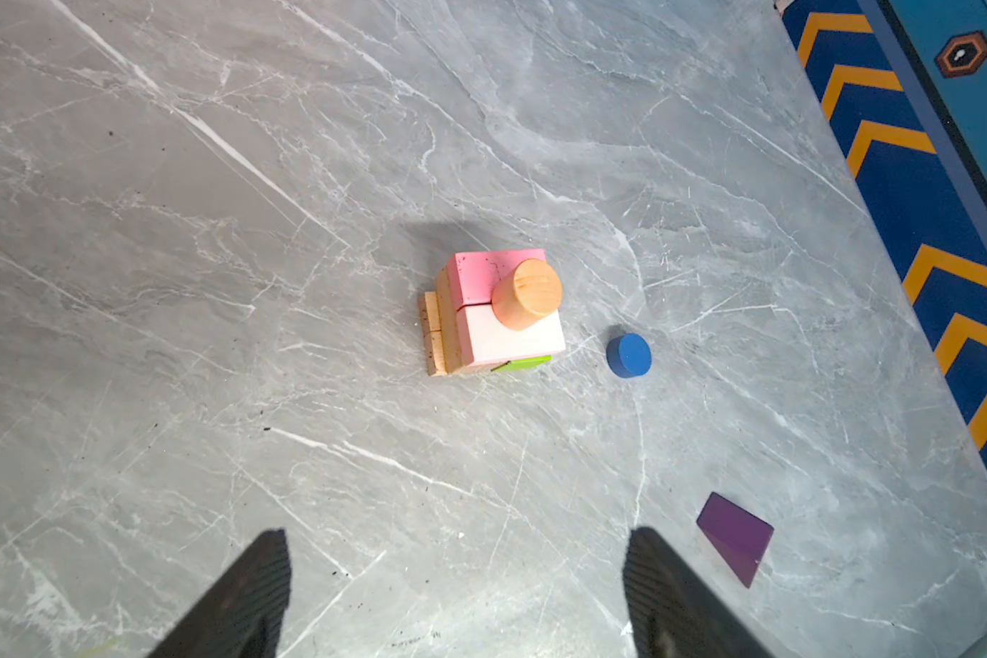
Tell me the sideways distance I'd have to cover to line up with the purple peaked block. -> 19.8 centimeters to the right
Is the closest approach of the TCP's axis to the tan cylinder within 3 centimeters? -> no
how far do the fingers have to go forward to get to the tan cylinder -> roughly 15.7 centimeters
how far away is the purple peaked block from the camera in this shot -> roughly 33.9 centimeters
